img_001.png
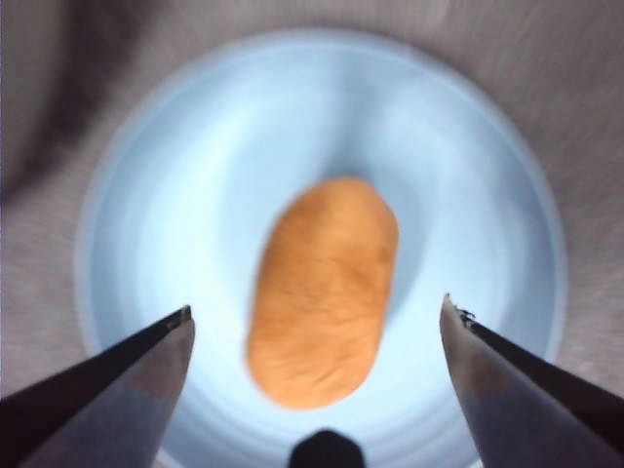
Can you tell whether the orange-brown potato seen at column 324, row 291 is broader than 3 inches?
no
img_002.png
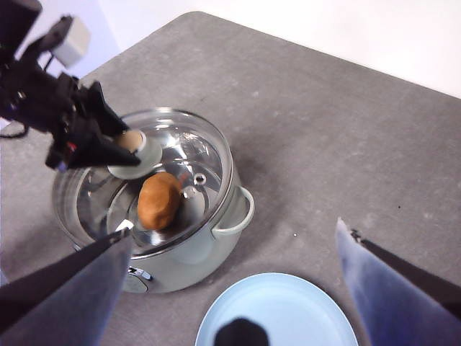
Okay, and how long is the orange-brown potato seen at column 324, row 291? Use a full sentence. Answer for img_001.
The real-world length of the orange-brown potato seen at column 324, row 291 comes to approximately 3.4 inches.
